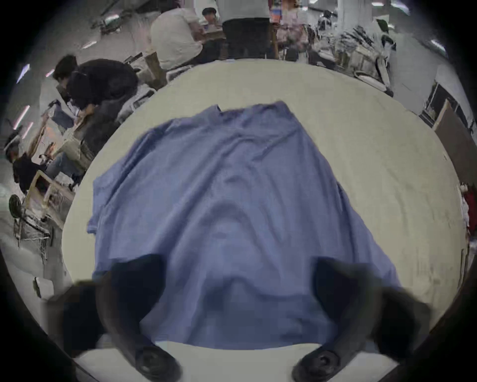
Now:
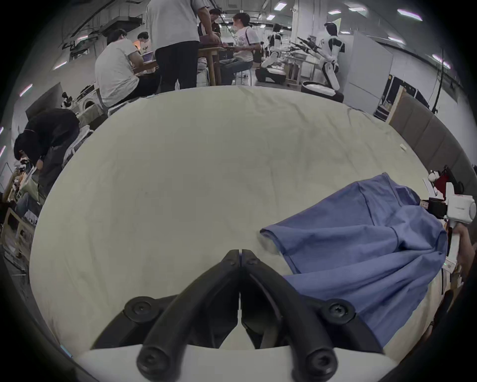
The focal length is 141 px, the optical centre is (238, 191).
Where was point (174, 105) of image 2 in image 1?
[277, 71]
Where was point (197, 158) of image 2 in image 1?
[346, 120]
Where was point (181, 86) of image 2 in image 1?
[252, 57]
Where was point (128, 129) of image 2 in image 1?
[235, 81]
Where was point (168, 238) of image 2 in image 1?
[361, 171]
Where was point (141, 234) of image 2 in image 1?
[340, 166]
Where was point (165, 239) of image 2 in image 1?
[360, 172]
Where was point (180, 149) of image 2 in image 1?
[327, 109]
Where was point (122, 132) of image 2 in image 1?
[229, 82]
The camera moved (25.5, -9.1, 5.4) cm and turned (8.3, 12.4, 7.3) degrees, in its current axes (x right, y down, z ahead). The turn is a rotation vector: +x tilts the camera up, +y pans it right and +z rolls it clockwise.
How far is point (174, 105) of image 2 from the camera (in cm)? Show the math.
Same point in image 1: (277, 71)
Lens distortion: too large to triangulate
Depth ≈ 46.8 cm
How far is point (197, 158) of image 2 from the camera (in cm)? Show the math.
Same point in image 1: (346, 120)
Lens distortion: too large to triangulate
Depth ≈ 26.1 cm
